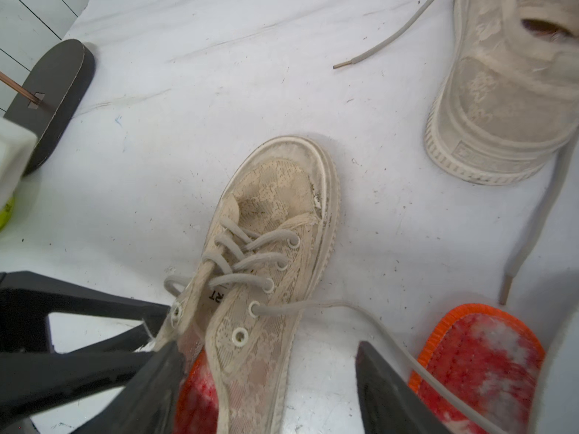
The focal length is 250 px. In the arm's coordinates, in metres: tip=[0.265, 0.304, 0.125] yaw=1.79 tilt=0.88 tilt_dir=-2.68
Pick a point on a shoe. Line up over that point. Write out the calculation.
Shoe: at (268, 244)
Going straight down, the gripper lands at: (308, 337)
Gap right in the picture ≈ -0.016 m
Gap up in the picture ≈ 0.056 m
Picture right, in the arm's axes = (cos(yaw), sin(yaw)) = (cos(1.79), sin(1.79)) = (-0.217, 0.976)
Picture up, in the arm's axes = (-sin(yaw), cos(yaw)) = (-0.976, -0.217)
Move = gap right · picture right + gap up · picture up = -0.016 · (-0.217, 0.976) + 0.056 · (-0.976, -0.217) = (-0.051, -0.028) m
Target = tip + move = (0.265, 0.304) + (-0.051, -0.028) = (0.214, 0.276) m
Length of the move = √((-0.051)² + (-0.028)²) = 0.058 m
Lined up to begin with (within 0.02 m)? 0.058 ≥ 0.02, so no
